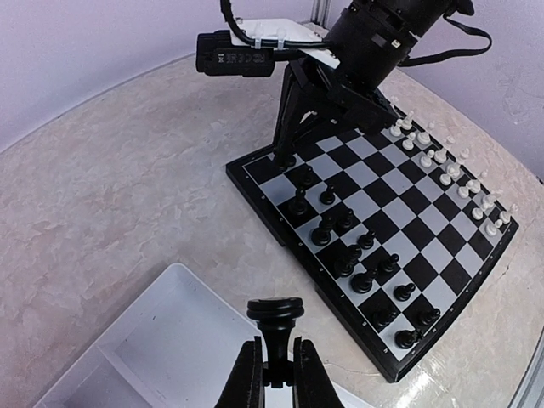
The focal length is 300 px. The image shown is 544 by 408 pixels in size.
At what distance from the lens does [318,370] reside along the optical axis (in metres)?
0.07

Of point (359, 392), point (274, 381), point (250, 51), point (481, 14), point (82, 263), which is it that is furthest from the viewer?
point (481, 14)

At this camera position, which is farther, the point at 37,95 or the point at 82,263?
the point at 37,95

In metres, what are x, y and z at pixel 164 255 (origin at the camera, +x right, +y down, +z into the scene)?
(-0.107, 0.050, 0.281)

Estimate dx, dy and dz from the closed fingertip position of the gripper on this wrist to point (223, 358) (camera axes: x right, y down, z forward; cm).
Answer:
(-4.3, 8.0, 13.6)

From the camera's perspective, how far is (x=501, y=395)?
0.21m

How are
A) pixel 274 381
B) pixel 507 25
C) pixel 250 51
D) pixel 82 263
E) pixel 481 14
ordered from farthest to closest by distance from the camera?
pixel 481 14 → pixel 507 25 → pixel 82 263 → pixel 250 51 → pixel 274 381

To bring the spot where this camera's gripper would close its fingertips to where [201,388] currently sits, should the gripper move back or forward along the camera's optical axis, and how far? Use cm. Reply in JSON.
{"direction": "forward", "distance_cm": 11.9}

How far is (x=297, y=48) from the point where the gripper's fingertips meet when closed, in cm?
17.5

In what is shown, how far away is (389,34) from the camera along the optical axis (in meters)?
0.17

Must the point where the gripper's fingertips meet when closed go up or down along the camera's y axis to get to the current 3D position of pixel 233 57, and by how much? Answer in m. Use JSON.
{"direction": "up", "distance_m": 0.147}

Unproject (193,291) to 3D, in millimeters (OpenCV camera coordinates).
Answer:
(-73, 79, 261)

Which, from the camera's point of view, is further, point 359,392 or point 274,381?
point 359,392

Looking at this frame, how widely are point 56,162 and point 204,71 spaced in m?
0.30

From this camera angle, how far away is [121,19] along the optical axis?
15.22 inches

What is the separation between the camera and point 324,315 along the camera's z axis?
25.9cm

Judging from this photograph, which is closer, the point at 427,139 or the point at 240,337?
the point at 240,337

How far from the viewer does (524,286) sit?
281 millimetres

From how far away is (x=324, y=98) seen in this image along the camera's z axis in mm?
208

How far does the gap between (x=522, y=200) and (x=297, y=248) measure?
15.24 inches

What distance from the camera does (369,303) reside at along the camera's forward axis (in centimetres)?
25.2

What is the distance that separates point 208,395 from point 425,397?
0.645 ft

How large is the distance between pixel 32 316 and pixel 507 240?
1.825 feet

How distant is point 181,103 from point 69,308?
1.036 ft

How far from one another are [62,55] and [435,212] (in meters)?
0.58

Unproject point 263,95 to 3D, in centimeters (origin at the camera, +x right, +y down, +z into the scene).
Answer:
(-1.5, -16.5, 43.5)

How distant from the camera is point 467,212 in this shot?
31.8 centimetres
